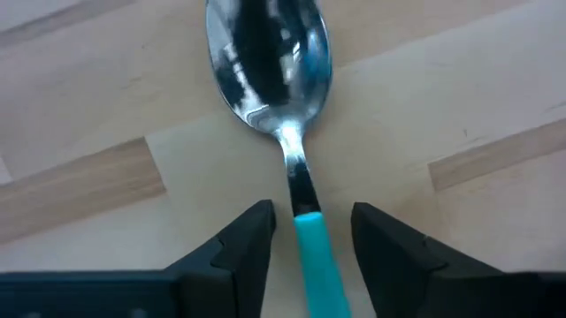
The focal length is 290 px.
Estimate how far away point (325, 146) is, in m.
0.10
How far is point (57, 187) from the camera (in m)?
0.10
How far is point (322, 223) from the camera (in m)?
0.09
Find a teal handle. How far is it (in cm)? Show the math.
Location: (327, 301)
Edge pixels: (303, 271), (336, 263)
Apparent span = √((336 - 303)² + (271 - 263)²) = 34 px
Actual span ≈ 1.1 cm
Distance = focal length · actual span / apparent span = 290 · 1.1 / 34 = 9.4 cm
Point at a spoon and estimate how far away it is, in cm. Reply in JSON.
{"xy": [268, 36], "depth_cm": 8.7}
